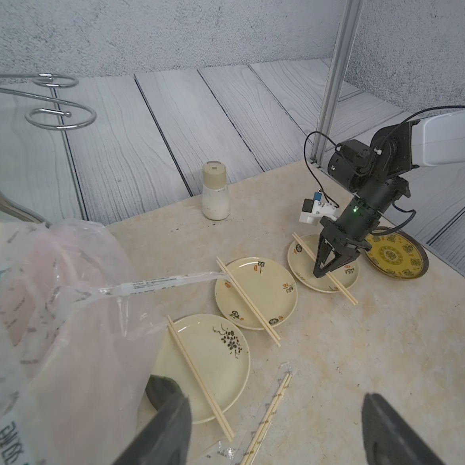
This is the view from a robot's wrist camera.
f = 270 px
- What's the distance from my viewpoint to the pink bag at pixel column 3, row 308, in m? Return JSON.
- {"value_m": 0.175}
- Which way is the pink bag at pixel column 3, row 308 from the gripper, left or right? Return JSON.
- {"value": "left"}
